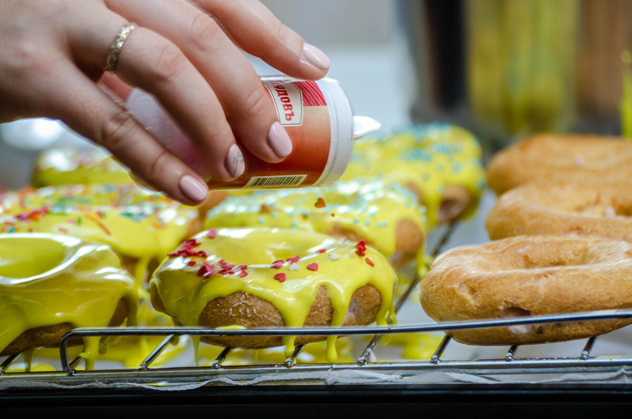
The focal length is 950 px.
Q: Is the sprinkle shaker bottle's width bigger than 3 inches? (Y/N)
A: N
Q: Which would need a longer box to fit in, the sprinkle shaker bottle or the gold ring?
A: the sprinkle shaker bottle
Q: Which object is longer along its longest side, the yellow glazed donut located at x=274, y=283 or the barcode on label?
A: the yellow glazed donut
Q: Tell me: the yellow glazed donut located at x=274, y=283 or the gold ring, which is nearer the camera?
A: the gold ring
